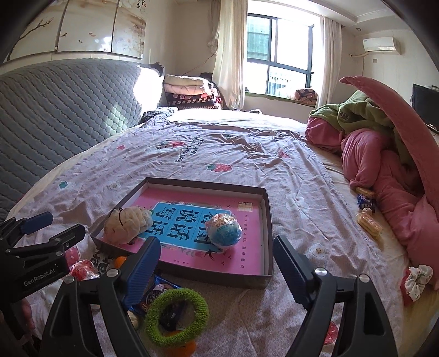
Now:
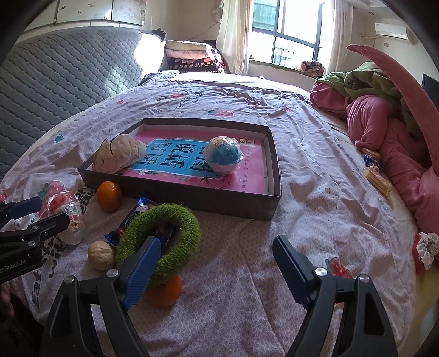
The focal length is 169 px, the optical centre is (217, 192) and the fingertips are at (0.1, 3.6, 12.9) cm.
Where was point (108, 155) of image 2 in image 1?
[118, 226]
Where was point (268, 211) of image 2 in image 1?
[262, 284]
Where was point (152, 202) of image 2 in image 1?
[167, 282]
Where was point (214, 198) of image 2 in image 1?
[218, 277]
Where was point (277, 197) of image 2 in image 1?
[270, 275]
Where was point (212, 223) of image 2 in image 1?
[216, 294]
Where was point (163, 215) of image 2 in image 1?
[179, 298]
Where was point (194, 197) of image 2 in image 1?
[201, 275]
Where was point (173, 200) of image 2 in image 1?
[183, 273]
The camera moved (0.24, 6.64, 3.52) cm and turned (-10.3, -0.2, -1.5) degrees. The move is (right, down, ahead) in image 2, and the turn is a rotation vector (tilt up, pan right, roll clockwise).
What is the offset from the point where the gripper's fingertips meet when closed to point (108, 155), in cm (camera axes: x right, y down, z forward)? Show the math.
Same point in image 1: (118, 226)
Lens distortion: too large to triangulate
Estimated depth ≈ 22.1 cm
Right of the camera ≈ -17.3 cm
Down from the camera ≈ -5.8 cm
Offset = (right, down, depth) − fingertips = (-17.3, -5.8, 22.1) − (0.1, 3.6, 12.9) = (-17.4, -9.4, 9.2) cm
Is that point where the fingertips would close? no
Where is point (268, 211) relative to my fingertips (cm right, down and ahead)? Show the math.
Same point in image 1: (262, 284)
Lens distortion: too large to triangulate
Estimated depth ≈ 17.9 cm
Right of the camera = (x − centre x) × depth / focal length = (268 − 217) × 17.9 / 169 = 5.4 cm
Down from the camera = (y − centre y) × depth / focal length = (211 − 192) × 17.9 / 169 = 2.0 cm
Offset = (right, down, depth) − fingertips = (5.4, 2.0, 17.9) − (0.1, 3.6, 12.9) = (5.3, -1.6, 5.0) cm
Is that point where the fingertips would close? no
